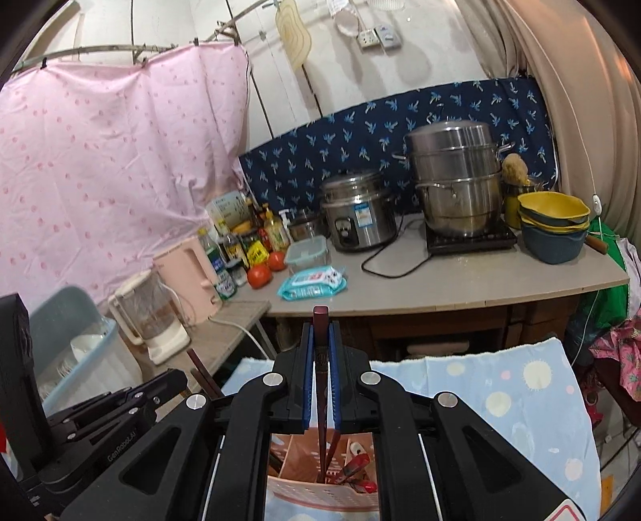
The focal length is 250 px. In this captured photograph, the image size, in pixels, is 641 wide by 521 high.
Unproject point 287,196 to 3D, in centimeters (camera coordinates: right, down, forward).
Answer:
(-17.2, -36.2, 120.1)

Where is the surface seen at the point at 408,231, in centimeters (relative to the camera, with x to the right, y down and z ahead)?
(33.2, -14.5, 90.6)

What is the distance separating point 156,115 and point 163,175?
0.29 metres

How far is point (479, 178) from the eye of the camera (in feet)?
1.72

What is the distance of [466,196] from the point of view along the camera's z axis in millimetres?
558

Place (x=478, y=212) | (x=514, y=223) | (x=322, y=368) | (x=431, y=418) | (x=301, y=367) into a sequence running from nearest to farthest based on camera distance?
(x=431, y=418)
(x=301, y=367)
(x=322, y=368)
(x=478, y=212)
(x=514, y=223)

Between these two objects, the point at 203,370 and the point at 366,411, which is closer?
the point at 366,411

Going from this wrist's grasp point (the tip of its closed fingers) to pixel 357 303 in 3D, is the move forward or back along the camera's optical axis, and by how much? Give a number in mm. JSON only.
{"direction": "forward", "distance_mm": 471}

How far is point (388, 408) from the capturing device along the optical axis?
65 millimetres

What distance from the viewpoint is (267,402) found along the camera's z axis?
0.07m

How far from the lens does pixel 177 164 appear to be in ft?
2.78

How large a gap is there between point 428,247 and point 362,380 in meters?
0.66

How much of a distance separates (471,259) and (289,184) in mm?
878

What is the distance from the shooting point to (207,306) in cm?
69.2

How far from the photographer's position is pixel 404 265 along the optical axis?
69.3 cm

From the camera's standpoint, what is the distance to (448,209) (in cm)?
60.3

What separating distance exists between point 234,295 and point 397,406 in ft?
2.82

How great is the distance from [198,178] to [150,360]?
773 millimetres

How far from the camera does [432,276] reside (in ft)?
1.96

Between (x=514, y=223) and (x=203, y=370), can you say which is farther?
(x=514, y=223)

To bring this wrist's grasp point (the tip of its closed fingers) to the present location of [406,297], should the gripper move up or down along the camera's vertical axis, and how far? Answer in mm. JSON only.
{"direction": "down", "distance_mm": 30}

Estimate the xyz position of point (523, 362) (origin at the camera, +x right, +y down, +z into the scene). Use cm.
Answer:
(35.2, 16.2, 30.4)

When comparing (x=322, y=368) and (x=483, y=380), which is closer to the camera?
(x=322, y=368)

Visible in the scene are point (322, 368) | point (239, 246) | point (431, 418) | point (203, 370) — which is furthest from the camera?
point (239, 246)

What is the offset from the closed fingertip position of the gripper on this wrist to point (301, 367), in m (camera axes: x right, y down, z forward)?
(-0.009, 0.002, -0.037)

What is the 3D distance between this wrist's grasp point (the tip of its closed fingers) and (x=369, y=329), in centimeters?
66.7

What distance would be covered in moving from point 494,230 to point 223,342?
0.81 m
